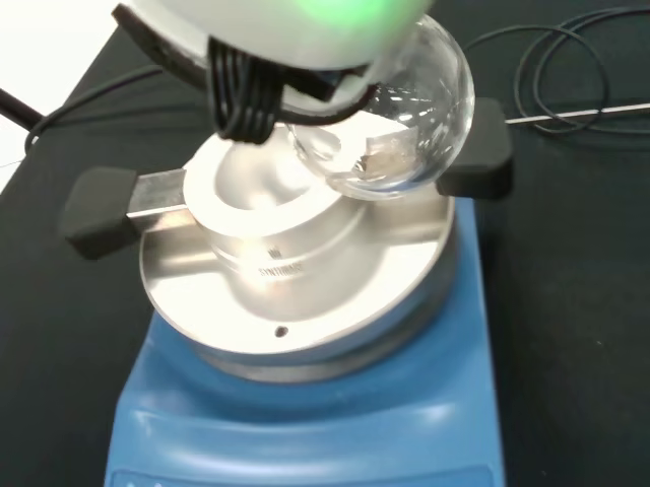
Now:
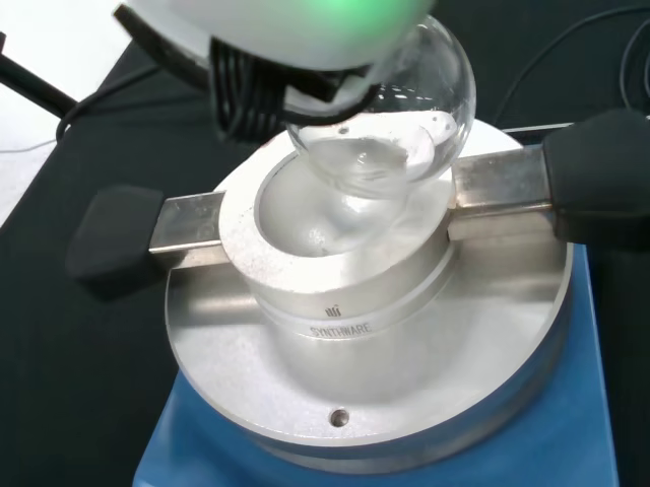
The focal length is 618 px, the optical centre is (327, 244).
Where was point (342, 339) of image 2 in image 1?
[283, 277]
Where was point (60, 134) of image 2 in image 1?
[28, 146]
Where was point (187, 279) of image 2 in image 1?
[157, 242]
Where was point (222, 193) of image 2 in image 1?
[185, 171]
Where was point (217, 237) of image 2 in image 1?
[183, 202]
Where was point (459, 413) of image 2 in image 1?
[369, 321]
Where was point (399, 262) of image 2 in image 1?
[323, 211]
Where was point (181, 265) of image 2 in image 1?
[153, 228]
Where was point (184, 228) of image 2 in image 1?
[155, 198]
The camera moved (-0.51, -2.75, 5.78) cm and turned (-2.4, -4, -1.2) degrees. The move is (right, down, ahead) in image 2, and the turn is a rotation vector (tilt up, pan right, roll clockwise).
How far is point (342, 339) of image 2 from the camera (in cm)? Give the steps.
In image 1: (283, 277)
Lens distortion: small
Without the rotation = (283, 277) rotated by (2.4, 4, 1.2) degrees = (326, 251)
Shift in y = 251 - 339 = -88 px
Pixels from centre = 251 - 244 = 7 px
Depth = (focal length * move down - pixels from centre * move ahead) / shift = (618 * (-2.75) - 7 * 5.78) / (-88) = (-1699.5 - 40.46) / (-88) = -1739.96 / (-88) = 19.8 cm
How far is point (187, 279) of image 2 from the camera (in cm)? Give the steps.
In image 1: (157, 242)
Lens distortion: small
Without the rotation = (157, 242) rotated by (2.4, 4, 1.2) degrees = (203, 213)
Shift in y = 213 - 279 = -66 px
Pixels from centre = 213 - 244 = -31 px
Depth = (focal length * move down - pixels from centre * move ahead) / shift = (618 * (-2.75) - (-31) * 5.78) / (-66) = (-1699.5 - (-179.18)) / (-66) = -1520.32 / (-66) = 23.0 cm
